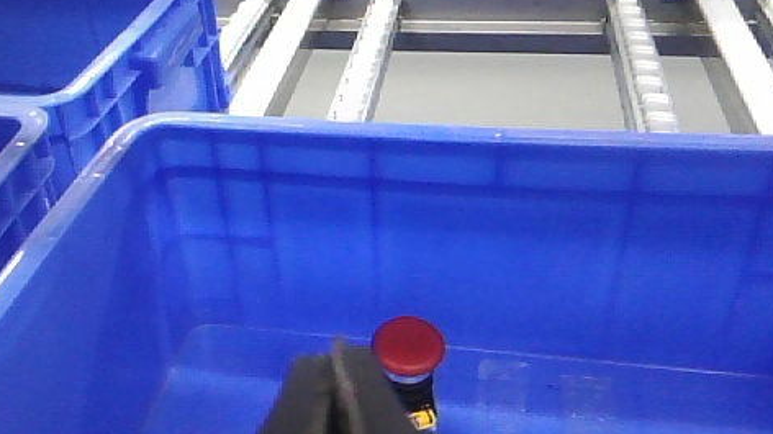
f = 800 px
Prompt: Robot, is the red button at <408, 343> under 0.13 m from your finger tips?
[a] Yes [b] No
Response: [b]

Prompt: how far left or right do the fingers have to go to be in line with the blue crate at <634, 292>
[a] right 0.177 m [b] left 0.177 m
Response: [a]

Prompt: how far forward along the gripper's axis is the blue crate at <634, 292> relative to the finger tips
[a] 0.307 m [b] 0.076 m [c] 0.615 m [d] 0.153 m
Response: [a]

